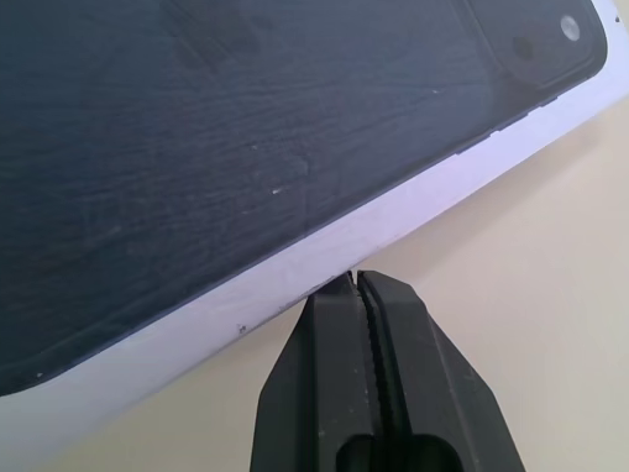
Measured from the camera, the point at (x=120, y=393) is 73 mm away.
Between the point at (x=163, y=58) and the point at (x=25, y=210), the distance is 34 mm.
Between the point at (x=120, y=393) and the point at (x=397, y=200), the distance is 61 mm.
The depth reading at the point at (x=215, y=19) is 88 mm.
